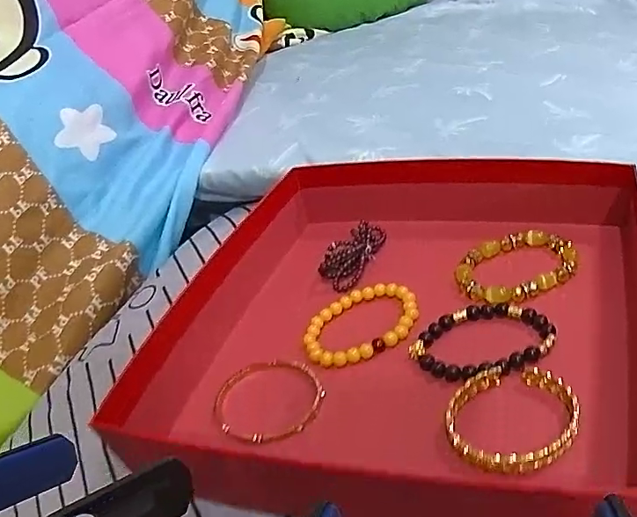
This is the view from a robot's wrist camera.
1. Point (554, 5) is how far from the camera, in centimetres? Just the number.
81.4
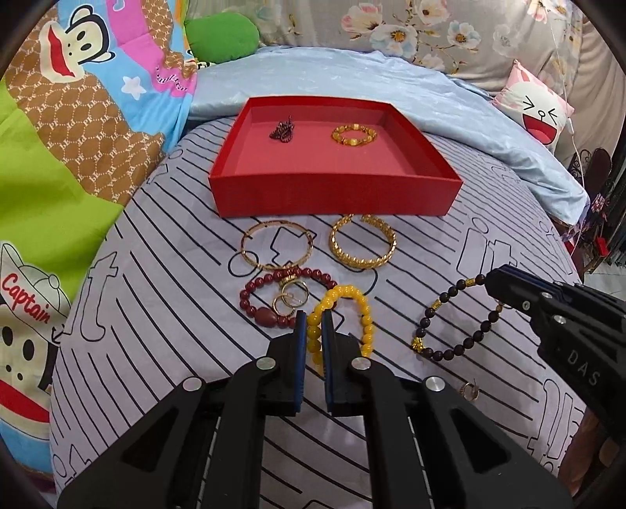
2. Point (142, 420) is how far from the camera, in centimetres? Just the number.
4.4
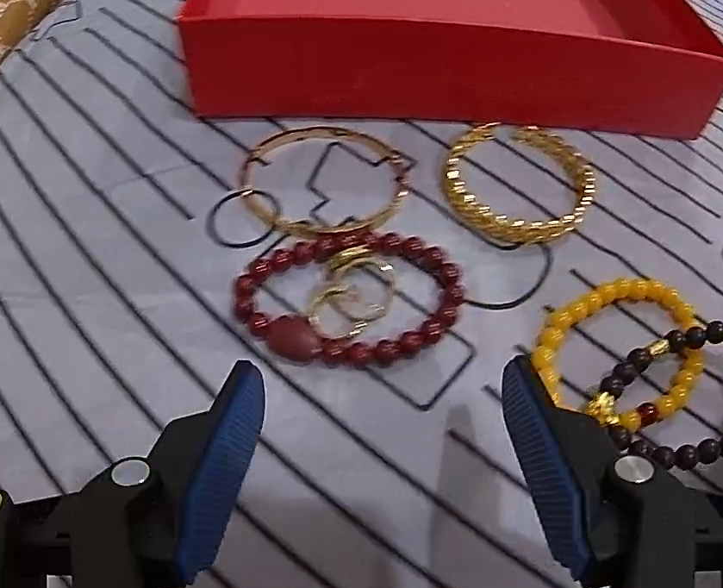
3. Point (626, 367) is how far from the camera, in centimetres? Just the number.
15.5
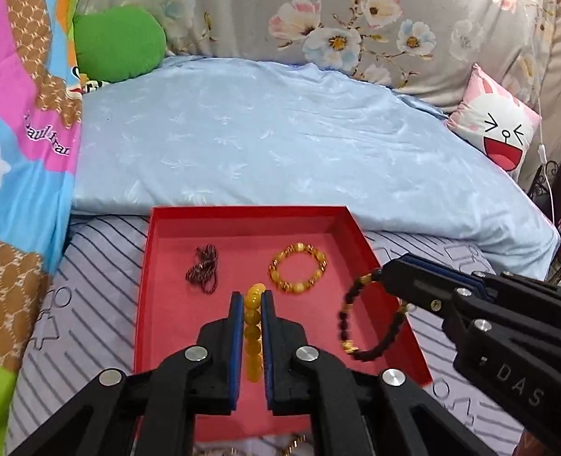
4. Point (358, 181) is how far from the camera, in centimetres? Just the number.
44.0
